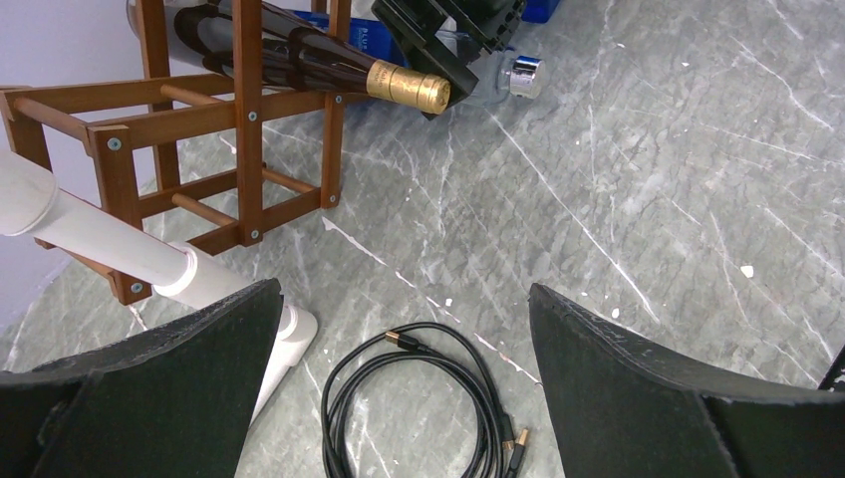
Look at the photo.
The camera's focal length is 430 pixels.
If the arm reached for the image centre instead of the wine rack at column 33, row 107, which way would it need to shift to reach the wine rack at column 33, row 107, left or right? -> left
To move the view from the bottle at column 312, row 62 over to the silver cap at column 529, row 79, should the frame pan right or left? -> right
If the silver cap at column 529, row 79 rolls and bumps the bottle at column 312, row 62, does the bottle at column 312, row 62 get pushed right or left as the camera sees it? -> left
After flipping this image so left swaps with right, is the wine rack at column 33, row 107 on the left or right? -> right
